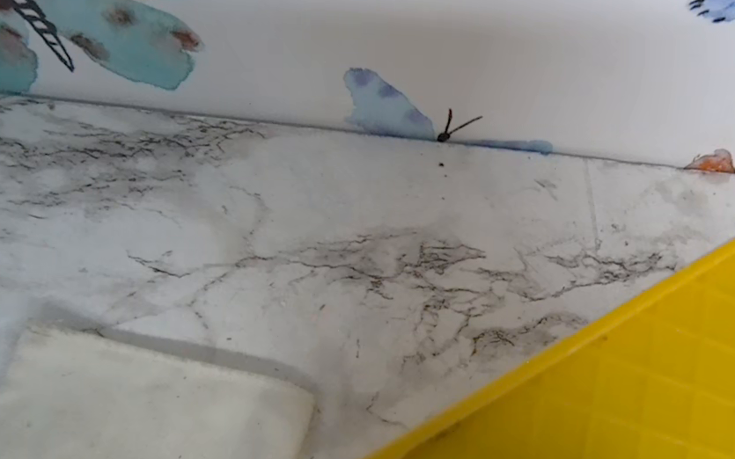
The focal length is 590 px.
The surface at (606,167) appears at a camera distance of 38.5 cm.
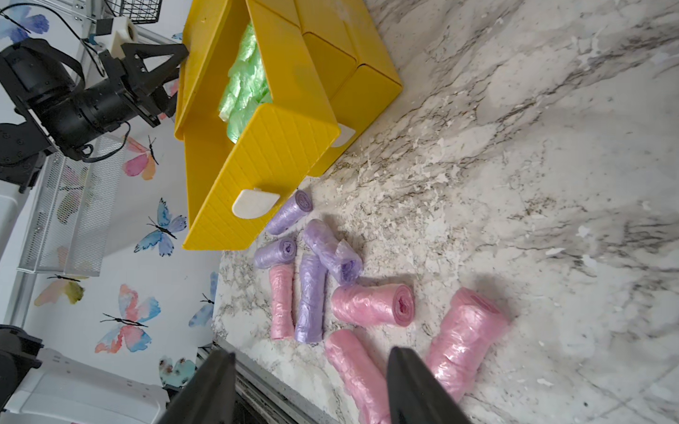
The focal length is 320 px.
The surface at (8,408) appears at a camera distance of 34.3 cm.
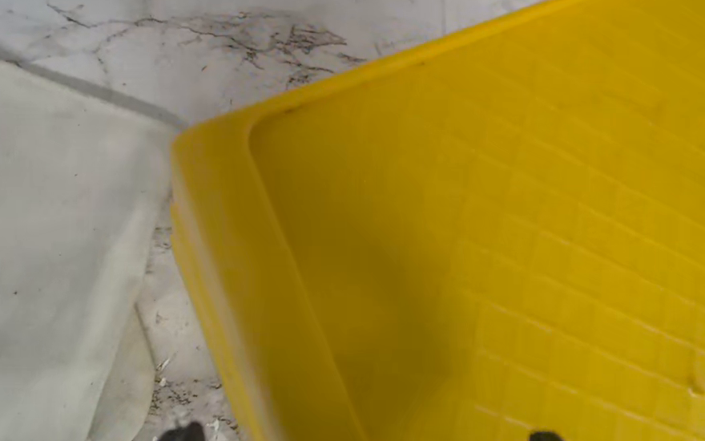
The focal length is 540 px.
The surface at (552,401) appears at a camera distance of 12.3 cm.
